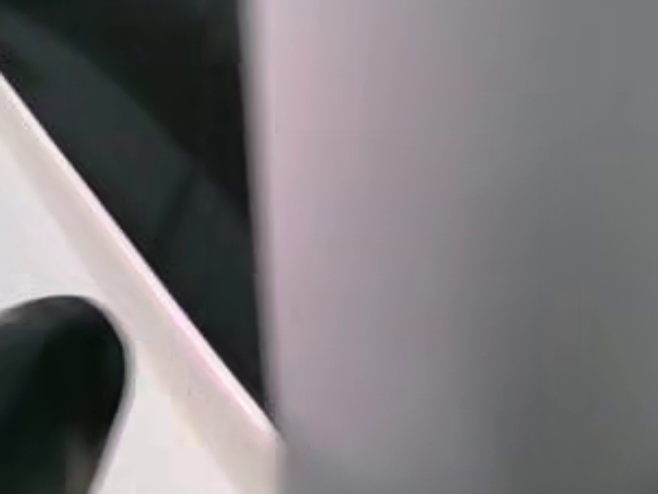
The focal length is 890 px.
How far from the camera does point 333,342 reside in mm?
62

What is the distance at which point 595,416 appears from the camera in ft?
0.202

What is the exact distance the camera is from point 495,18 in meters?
0.051

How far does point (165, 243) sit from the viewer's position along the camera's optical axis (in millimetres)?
244

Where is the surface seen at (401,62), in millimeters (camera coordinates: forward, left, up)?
(53, -4, 11)

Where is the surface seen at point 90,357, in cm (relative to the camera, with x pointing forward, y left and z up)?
(8.2, 2.2, -1.0)

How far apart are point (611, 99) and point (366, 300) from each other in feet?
0.065

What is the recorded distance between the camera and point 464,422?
6.1cm

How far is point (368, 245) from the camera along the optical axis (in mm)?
58

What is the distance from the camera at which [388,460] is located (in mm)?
64

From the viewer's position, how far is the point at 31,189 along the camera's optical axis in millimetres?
252

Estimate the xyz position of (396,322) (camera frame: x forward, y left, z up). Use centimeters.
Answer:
(5.9, -0.4, -0.5)

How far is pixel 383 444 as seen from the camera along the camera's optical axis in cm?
6.3

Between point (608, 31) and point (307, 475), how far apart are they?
0.130 ft
